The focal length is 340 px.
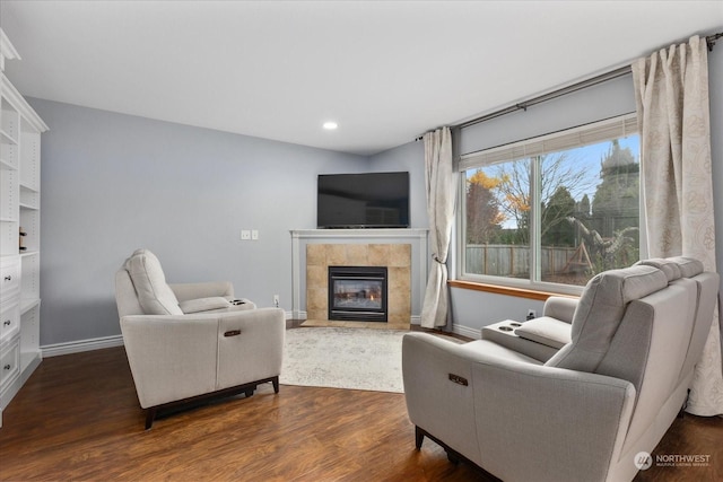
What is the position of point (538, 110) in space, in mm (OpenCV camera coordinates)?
(1633, -1210, 3170)

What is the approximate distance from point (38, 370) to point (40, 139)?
1984 mm

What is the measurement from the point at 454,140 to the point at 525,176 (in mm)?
938

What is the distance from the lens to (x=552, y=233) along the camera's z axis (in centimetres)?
321

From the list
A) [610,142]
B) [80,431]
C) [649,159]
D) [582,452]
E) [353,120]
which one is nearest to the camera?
[582,452]

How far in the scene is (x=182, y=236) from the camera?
12.5ft

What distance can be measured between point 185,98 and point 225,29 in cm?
127

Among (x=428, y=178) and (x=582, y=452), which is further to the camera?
(x=428, y=178)

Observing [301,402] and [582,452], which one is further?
[301,402]

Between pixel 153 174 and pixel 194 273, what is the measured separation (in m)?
1.15

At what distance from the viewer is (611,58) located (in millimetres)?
2414

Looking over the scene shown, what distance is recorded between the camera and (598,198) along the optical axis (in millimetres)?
2896

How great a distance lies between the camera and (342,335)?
3.81m

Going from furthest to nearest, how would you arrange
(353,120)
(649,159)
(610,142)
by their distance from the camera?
(353,120)
(610,142)
(649,159)

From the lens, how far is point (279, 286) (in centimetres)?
448

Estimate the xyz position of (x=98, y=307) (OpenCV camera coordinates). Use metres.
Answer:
(-2.59, 0.66, 3.38)

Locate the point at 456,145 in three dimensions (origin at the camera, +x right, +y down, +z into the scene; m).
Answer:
(1.10, -1.11, 3.95)

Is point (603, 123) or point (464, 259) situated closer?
point (603, 123)

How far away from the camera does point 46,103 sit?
3.13 meters

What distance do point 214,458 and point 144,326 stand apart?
83 cm

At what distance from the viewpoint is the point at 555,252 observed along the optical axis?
3.20 m

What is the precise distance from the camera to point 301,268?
15.0 feet

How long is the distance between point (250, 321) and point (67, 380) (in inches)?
65.9
